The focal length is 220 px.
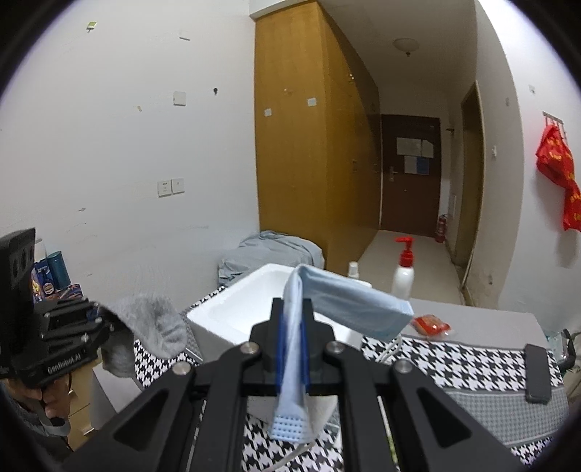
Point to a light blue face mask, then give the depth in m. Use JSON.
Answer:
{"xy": [348, 305], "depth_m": 0.134}

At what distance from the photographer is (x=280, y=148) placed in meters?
1.500

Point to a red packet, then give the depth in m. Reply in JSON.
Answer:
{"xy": [431, 324], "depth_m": 0.373}

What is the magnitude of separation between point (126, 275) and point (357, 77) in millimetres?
2656

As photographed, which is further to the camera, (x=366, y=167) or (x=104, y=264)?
(x=366, y=167)

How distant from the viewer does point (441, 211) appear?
3.083m

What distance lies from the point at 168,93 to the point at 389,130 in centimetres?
341.8

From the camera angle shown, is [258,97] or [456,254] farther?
[456,254]

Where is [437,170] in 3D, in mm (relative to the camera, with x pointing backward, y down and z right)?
(-2903, -1257, 2398)

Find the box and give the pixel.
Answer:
(225,320)

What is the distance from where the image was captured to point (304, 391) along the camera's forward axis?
7.4 cm

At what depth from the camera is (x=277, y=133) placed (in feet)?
4.820

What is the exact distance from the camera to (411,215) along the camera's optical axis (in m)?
3.382

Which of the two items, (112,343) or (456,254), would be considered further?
(456,254)

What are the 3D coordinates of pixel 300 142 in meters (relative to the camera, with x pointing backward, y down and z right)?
(-1.412, -0.718, 0.065)

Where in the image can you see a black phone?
[537, 372]

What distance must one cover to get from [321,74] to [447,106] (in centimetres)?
289.5

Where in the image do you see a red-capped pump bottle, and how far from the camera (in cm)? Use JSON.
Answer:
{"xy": [403, 272], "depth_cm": 36.0}

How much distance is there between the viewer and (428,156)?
2913mm

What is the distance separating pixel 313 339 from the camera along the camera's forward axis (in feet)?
0.280

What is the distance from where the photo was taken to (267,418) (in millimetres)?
228

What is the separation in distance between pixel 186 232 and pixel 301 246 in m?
0.759
